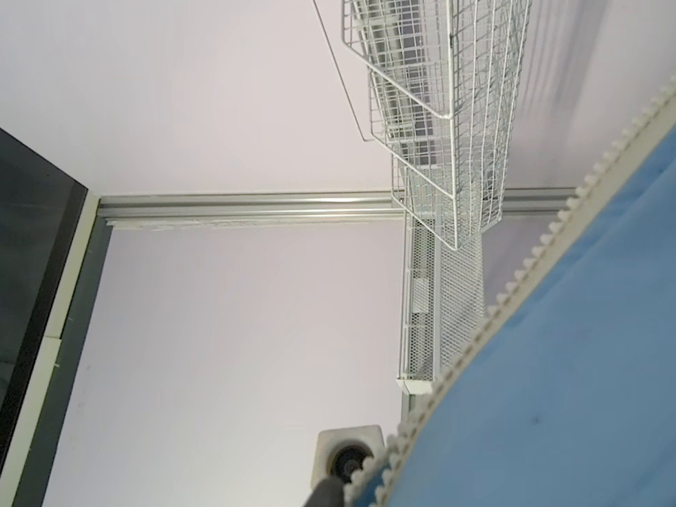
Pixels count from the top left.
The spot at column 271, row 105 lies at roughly 59cm from the camera.
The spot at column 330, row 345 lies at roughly 72cm from the camera.
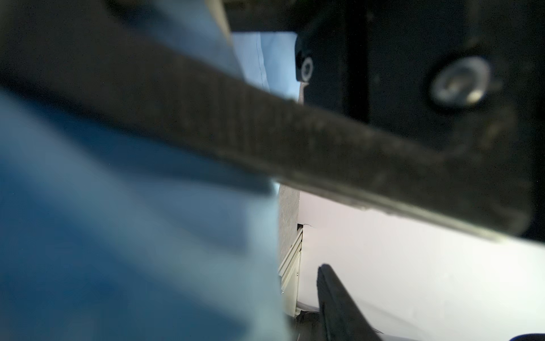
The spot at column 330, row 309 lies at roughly 7cm from the camera.
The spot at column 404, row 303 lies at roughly 59cm from the camera.
